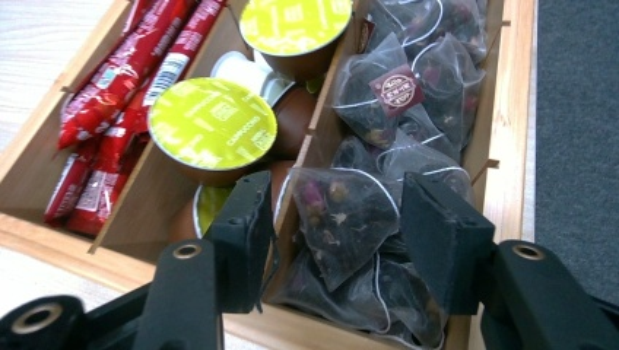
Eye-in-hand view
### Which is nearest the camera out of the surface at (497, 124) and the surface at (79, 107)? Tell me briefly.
The surface at (497, 124), it seems.

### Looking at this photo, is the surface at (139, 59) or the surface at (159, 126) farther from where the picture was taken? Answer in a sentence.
The surface at (139, 59) is more distant.

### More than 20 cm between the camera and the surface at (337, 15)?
nope

